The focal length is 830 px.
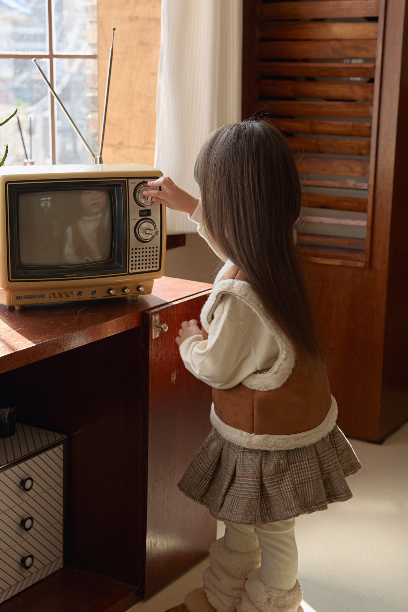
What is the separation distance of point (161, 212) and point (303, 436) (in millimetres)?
513

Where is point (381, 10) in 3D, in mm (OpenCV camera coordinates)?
(489, -815, 2336)

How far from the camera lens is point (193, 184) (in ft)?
7.35

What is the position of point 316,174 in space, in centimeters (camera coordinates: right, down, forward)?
(35, -41, 260)

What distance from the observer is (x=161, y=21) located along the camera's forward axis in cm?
222

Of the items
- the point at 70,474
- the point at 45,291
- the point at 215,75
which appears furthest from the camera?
the point at 215,75

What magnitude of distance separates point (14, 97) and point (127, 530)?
1.21m

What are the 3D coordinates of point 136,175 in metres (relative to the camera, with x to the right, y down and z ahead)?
(-0.13, -0.25, 1.59)

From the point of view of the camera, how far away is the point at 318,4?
2.43 meters

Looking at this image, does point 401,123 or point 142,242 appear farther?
point 401,123

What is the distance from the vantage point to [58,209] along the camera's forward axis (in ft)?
4.99

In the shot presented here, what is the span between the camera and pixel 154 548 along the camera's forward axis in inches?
69.4

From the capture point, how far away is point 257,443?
4.85ft

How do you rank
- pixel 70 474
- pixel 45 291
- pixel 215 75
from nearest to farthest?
pixel 45 291 < pixel 70 474 < pixel 215 75

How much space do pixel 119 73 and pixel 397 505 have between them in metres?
1.42

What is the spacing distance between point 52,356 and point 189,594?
0.57 metres

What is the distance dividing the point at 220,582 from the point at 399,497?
32.6 inches

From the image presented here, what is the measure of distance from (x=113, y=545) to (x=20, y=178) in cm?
83

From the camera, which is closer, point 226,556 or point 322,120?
point 226,556

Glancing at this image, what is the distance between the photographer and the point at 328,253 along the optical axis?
257 centimetres

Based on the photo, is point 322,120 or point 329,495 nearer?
point 329,495

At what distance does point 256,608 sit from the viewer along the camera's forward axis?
1.55m

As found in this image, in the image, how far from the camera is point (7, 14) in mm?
2199
